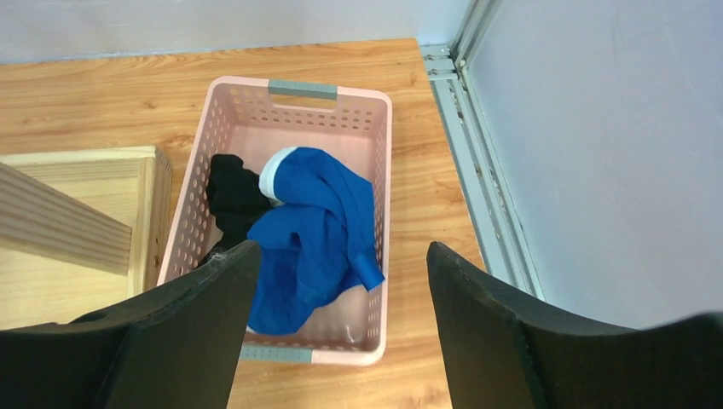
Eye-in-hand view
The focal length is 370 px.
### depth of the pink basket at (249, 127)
It's roughly 19.2 in from the lens.

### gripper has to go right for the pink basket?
No.

